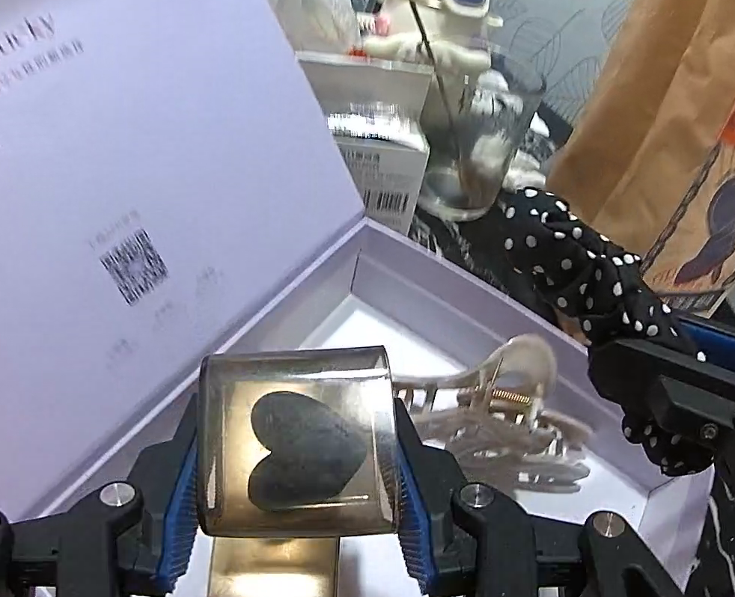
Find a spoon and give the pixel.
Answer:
(434, 59)

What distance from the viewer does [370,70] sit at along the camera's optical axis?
235mm

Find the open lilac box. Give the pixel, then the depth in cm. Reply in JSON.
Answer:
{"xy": [369, 247], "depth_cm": 23.1}

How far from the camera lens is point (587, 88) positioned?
47.3 centimetres

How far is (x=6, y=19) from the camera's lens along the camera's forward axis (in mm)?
90

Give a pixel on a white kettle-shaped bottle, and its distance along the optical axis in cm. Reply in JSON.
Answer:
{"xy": [444, 0], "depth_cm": 28.4}

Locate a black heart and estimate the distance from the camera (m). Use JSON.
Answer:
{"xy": [294, 441], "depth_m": 0.090}

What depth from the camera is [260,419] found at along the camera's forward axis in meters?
0.092

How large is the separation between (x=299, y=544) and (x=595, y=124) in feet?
0.812

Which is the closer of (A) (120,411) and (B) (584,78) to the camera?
(A) (120,411)

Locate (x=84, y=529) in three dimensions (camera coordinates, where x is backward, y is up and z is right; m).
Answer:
(-0.059, -0.040, -0.046)

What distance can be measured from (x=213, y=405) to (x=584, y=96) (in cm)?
55.9

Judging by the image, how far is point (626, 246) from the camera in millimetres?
213

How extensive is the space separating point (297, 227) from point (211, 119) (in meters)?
0.058

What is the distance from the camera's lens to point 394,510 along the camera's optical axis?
0.087m

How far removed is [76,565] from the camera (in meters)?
0.052

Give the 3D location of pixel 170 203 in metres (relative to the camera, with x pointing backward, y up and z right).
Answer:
(-0.144, 0.032, -0.066)

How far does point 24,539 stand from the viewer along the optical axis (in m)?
0.057

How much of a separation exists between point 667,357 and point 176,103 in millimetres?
171

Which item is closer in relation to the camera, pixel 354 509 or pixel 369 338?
pixel 354 509

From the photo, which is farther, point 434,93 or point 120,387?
point 434,93

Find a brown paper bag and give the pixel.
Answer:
(699, 141)
